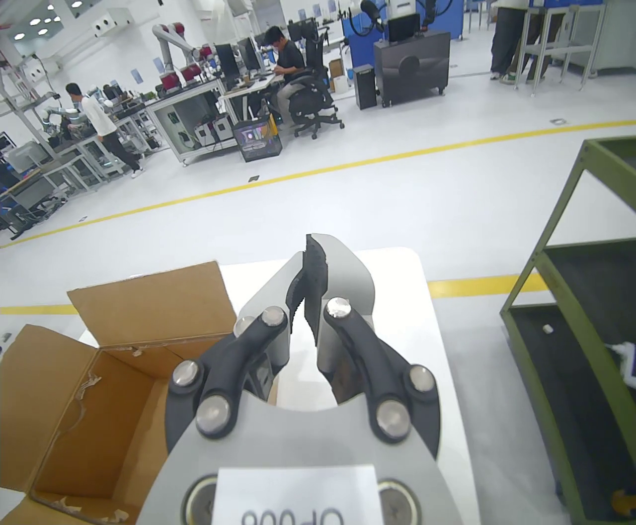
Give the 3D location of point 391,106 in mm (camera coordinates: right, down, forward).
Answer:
(1181, -2031, 3117)

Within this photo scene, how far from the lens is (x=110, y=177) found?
14.339ft

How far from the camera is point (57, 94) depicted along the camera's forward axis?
4.224 m

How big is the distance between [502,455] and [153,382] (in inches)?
42.71

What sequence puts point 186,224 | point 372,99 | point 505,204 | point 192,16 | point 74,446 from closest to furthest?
point 74,446 → point 505,204 → point 186,224 → point 372,99 → point 192,16

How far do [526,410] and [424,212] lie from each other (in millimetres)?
1186

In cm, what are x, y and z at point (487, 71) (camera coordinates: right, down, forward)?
(277.1, -279.5, 324.6)

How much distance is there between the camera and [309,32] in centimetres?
247.3

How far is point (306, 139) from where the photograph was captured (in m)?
3.009

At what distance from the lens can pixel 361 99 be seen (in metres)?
3.223

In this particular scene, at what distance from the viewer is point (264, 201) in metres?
2.212

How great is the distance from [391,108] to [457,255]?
2648 mm

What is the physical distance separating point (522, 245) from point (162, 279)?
1.668 meters

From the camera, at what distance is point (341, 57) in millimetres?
3894

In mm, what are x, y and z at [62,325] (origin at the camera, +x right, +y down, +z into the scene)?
(-1860, 535, 1747)

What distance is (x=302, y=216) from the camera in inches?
74.48

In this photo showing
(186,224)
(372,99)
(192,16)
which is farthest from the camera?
(192,16)

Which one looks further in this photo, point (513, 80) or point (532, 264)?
point (513, 80)

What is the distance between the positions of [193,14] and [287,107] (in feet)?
11.922

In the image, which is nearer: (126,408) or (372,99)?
(126,408)

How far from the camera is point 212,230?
6.885 ft

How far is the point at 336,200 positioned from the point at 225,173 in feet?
5.601

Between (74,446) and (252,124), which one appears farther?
(252,124)
